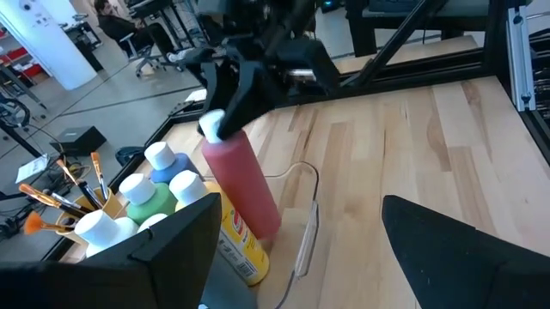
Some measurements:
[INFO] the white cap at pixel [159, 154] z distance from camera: 0.31 metres
